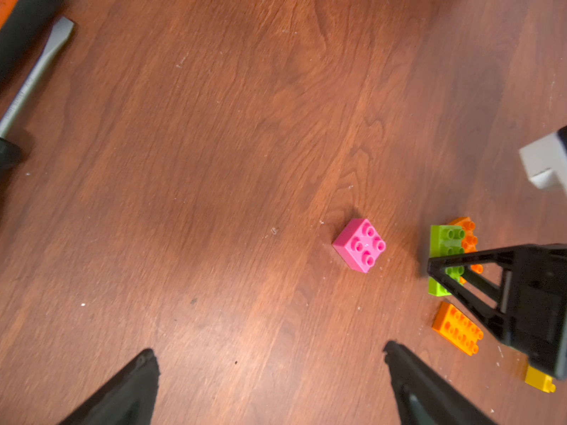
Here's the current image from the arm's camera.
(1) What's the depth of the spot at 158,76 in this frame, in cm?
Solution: approx. 16.4 cm
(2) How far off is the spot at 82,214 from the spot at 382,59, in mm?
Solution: approx. 284 mm
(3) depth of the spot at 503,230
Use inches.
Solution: approx. 12.5 in
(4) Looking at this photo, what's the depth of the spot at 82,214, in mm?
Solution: approx. 145 mm
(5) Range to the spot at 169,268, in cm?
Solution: approx. 16.5 cm
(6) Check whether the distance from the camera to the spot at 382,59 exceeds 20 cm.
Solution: yes
